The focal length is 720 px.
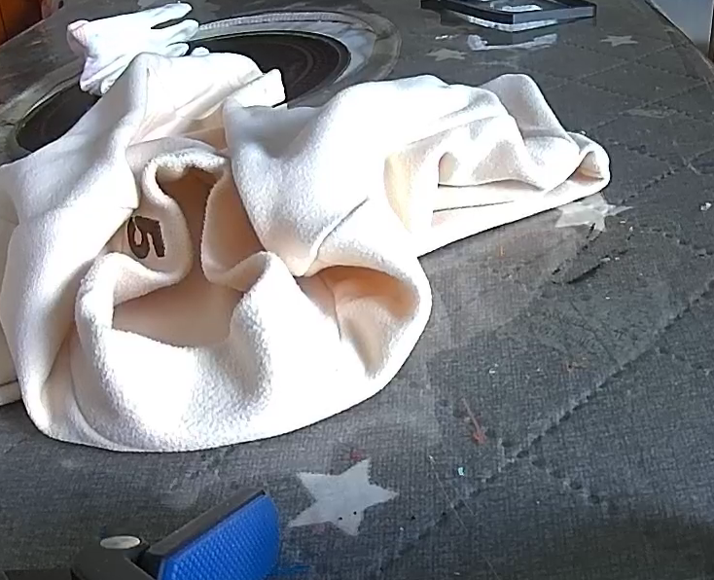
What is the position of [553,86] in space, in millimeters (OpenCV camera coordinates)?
(102, -111, 367)

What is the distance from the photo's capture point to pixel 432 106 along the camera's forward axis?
0.227 metres

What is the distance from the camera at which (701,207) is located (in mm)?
246

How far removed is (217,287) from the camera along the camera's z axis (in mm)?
208

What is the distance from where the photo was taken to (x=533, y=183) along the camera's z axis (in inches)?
9.39

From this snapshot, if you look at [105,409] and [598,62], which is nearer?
[105,409]

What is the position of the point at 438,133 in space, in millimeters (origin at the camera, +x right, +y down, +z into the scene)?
(25, -49, 224)

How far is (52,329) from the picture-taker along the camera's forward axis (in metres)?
0.193

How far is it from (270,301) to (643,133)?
8.36 inches

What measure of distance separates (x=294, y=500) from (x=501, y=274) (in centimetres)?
10.3

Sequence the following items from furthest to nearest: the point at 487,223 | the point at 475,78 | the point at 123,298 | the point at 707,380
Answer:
the point at 475,78 → the point at 487,223 → the point at 123,298 → the point at 707,380

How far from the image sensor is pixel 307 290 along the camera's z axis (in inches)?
7.47

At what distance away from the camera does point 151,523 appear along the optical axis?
0.165 meters

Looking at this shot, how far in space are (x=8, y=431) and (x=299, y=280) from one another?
4.08 inches

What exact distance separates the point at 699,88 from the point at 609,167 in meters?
0.123

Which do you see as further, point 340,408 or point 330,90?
point 330,90

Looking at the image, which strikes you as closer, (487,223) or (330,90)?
(487,223)

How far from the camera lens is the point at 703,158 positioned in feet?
0.924

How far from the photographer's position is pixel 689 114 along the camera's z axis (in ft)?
1.052

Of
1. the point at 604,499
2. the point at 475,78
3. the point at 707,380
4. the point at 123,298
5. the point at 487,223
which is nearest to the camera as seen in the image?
the point at 604,499

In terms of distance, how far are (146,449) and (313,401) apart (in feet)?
0.153

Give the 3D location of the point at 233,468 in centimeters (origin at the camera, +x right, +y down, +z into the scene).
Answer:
(-3.2, 4.4, 17.6)

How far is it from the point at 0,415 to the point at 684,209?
9.79 inches
